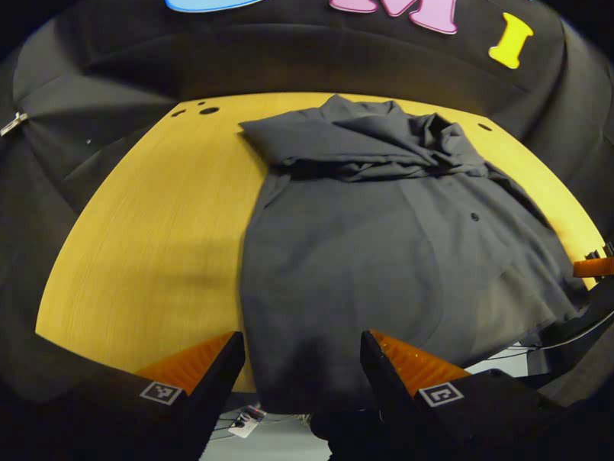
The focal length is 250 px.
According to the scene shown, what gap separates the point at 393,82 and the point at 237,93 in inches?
18.41

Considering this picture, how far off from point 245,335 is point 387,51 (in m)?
0.75

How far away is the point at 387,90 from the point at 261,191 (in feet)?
1.98

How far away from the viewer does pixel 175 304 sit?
20.1 cm

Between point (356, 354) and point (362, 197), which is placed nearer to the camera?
point (356, 354)

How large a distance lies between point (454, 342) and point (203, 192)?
0.36 metres

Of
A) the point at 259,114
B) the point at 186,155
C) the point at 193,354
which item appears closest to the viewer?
the point at 193,354

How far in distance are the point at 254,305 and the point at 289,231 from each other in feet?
0.33

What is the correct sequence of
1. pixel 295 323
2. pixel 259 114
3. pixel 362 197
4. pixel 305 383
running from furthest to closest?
pixel 259 114 > pixel 362 197 > pixel 295 323 > pixel 305 383

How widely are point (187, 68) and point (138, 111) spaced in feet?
0.69

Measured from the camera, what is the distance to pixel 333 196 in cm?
30.3

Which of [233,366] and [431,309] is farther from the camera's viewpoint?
[431,309]

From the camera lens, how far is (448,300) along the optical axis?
0.674 feet

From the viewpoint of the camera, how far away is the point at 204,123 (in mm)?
481

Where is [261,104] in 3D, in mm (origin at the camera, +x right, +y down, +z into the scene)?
(-119, -376, 555)

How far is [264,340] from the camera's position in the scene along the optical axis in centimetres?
18.1

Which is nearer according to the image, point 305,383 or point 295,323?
point 305,383

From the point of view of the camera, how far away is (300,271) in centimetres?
22.9

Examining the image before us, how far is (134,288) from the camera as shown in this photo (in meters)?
0.21

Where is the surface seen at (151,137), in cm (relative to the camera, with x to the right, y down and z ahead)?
(-36.4, -24.8, 44.8)

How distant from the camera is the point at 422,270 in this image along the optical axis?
0.755 feet

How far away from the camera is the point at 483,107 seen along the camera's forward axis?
60.0 centimetres

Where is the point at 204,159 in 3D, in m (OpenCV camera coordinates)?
(-0.174, -0.137, 0.370)
